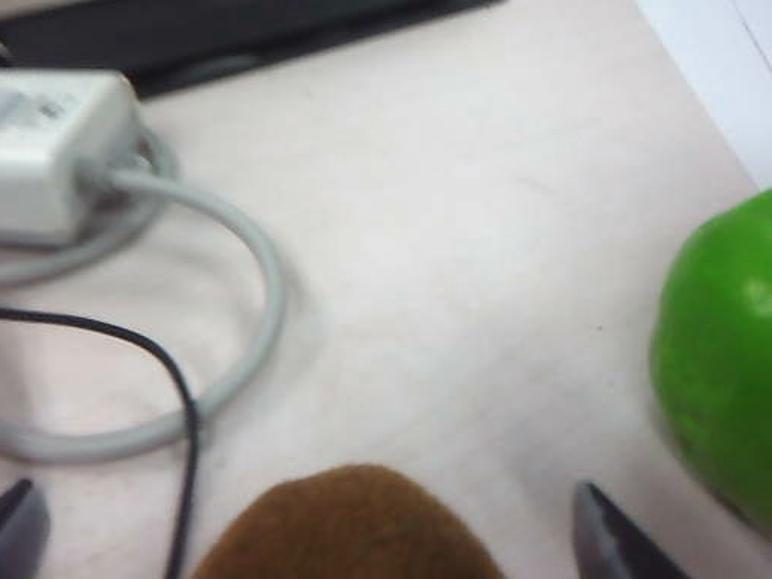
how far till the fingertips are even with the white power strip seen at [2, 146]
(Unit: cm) The white power strip seen at [2, 146] lies ahead of the gripper tips, along the gripper axis, by 12.4 cm.
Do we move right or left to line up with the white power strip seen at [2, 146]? From the hand's current position, the white power strip seen at [2, 146] is to the left.
